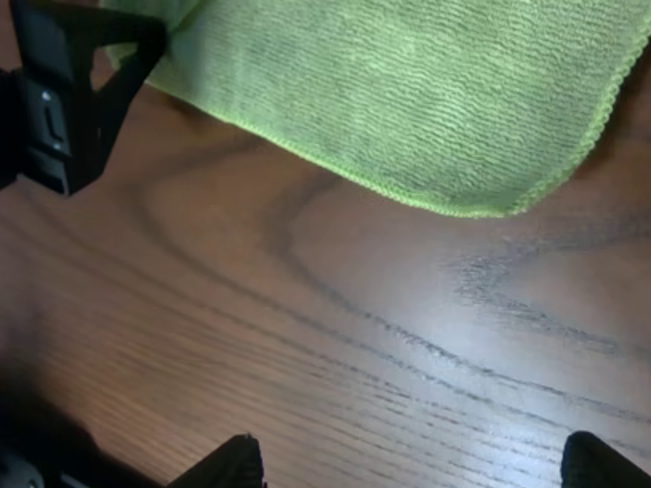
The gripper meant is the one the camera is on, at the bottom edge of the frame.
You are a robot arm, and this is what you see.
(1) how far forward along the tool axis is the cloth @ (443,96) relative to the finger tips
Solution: 11.8 cm.
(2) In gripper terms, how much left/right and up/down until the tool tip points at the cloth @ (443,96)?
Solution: Right 1.3 cm / up 5.6 cm.
